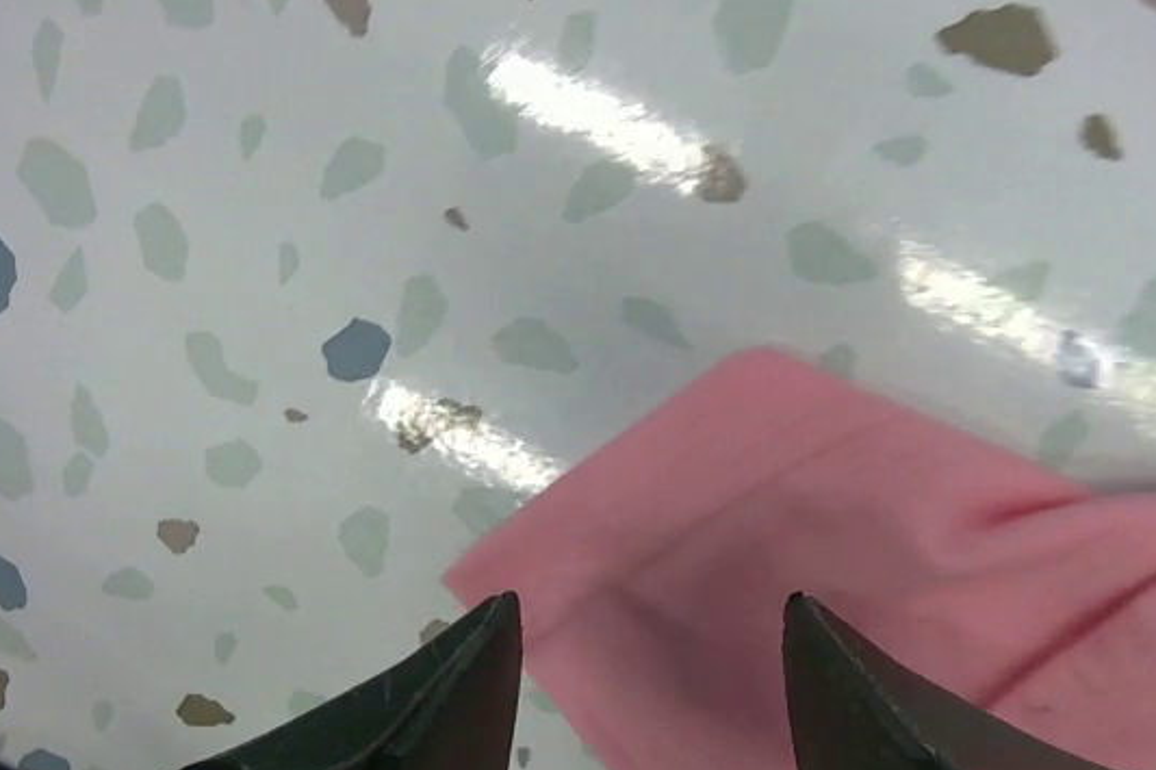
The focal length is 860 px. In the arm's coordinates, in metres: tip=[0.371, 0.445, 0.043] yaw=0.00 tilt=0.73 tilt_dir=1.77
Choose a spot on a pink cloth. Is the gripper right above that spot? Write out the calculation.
Pink cloth: at (1144, 630)
Spot straight below the gripper: (674, 579)
Error right in the image ≈ 0.091 m
Error up in the image ≈ -0.006 m
Image right, in the arm's axes = (cos(yaw), sin(yaw)) = (cos(0.00), sin(0.00)) = (1.000, 0.000)
Image up, in the arm's axes = (-sin(yaw), cos(yaw)) = (0.000, 1.000)
Move = error right × image right + error up × image up = 0.091 × (1.000, 0.000) + (-0.006) × (0.000, 1.000) = (0.091, -0.006) m
New position = tip + move = (0.371, 0.445) + (0.091, -0.006) = (0.462, 0.439) m
Length of the move = √(0.091² + (-0.006)²) = 0.091 m
Lined up (within 0.02 m)? 0.091 ≥ 0.02, so no
